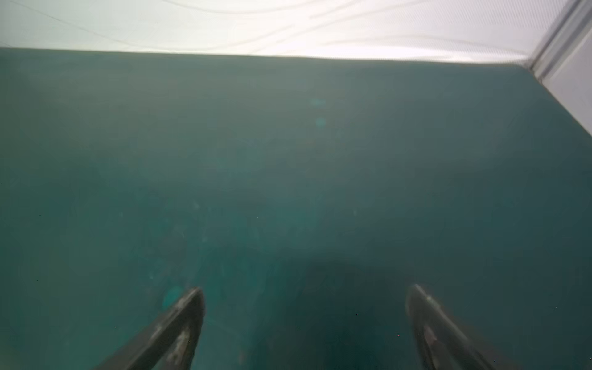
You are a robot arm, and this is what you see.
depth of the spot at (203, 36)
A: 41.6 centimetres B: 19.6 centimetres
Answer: A
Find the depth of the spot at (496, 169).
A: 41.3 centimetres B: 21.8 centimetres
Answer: B
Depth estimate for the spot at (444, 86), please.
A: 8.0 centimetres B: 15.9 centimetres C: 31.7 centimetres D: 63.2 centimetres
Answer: C
